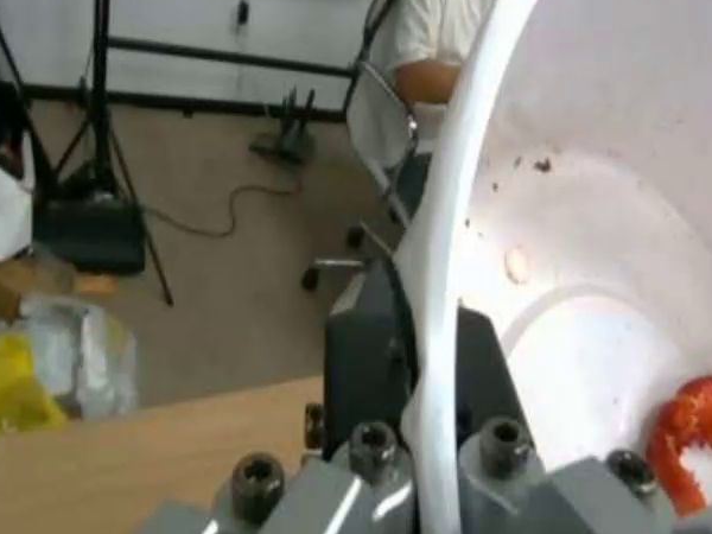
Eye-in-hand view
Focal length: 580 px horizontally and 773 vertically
The photo places point (309, 204) at a depth of 2.75 m.
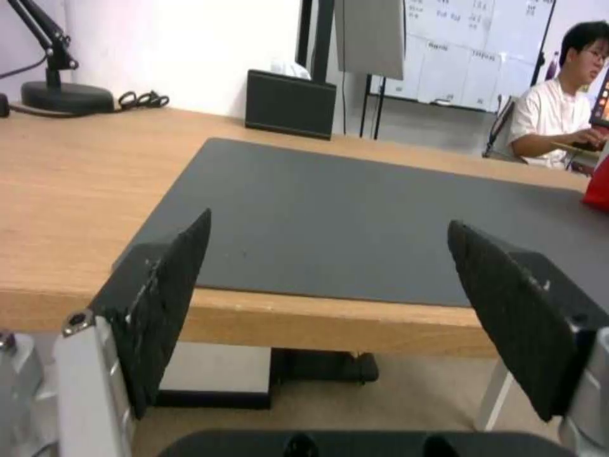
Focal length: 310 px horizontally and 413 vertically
The photo places the mat @ (354, 222) at a depth of 0.35 m.
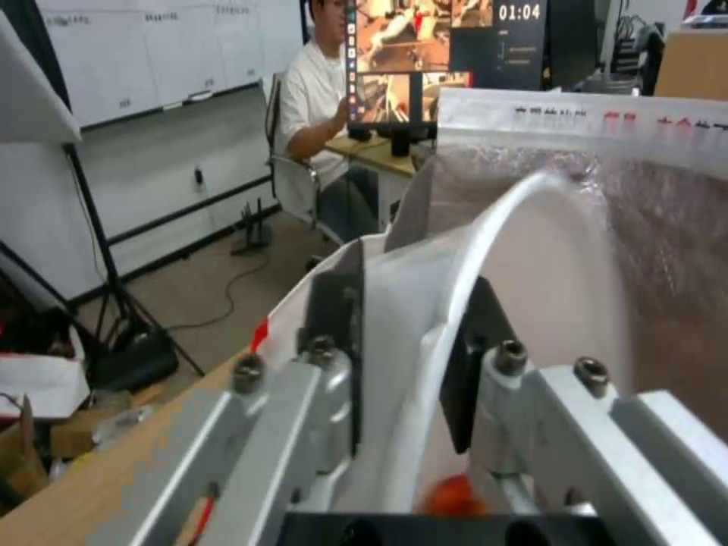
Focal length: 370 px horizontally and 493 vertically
The photo places point (136, 133) at a depth of 2.33 m.
